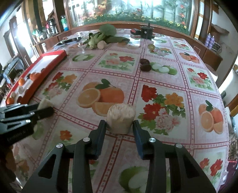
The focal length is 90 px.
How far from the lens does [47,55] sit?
0.967 ft

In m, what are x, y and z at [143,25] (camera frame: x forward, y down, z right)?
(0.824, -0.904, 0.304)

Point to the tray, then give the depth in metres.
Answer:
(49, 65), 0.210 metres

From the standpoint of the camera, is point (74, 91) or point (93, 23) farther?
point (93, 23)

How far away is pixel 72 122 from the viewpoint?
139 millimetres

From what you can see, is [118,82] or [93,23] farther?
[93,23]

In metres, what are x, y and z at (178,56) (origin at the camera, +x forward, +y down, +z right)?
(0.248, -0.154, 0.216)

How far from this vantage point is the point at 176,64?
0.218 m

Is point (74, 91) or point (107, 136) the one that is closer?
point (107, 136)

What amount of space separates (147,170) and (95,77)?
200 mm

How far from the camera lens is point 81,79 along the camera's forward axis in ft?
0.649

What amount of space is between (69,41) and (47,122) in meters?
0.478

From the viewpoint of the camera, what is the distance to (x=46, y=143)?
11.2 cm

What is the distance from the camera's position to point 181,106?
0.143 m

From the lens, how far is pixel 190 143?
100mm

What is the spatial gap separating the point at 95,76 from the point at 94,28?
49.00 inches

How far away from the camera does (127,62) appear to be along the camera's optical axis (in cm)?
22.8

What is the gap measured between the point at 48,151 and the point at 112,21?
1.365 m
